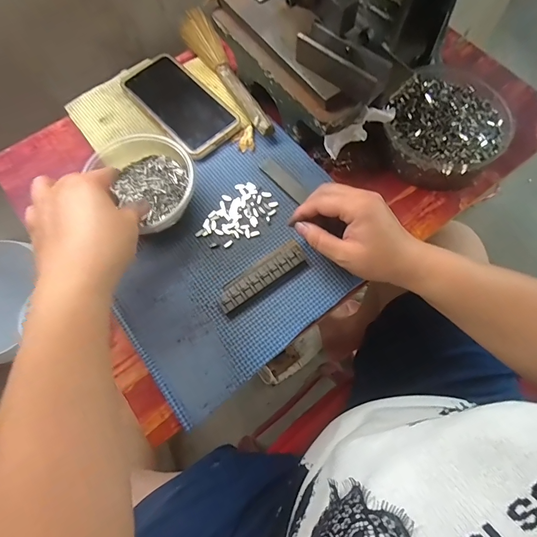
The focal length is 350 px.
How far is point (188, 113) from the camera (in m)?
0.430
